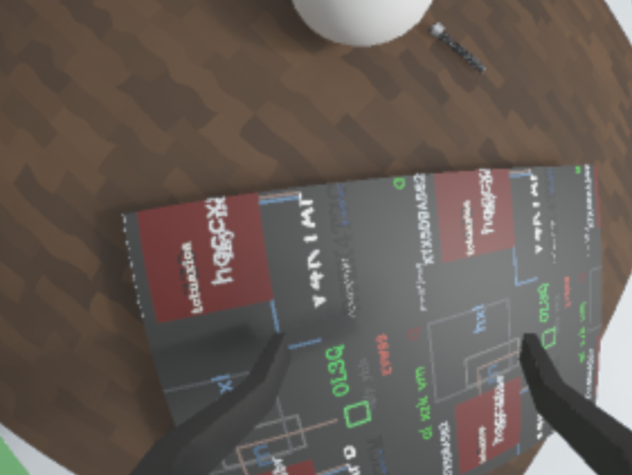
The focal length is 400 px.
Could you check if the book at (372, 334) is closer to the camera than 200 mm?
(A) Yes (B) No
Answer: A
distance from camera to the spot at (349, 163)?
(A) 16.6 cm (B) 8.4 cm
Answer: A
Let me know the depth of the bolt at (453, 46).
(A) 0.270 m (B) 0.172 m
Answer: B
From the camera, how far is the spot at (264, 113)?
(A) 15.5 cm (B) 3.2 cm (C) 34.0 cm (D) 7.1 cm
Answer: A
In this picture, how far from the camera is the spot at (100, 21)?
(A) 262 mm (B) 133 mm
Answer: B
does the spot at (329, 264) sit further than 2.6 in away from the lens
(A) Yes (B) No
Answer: A
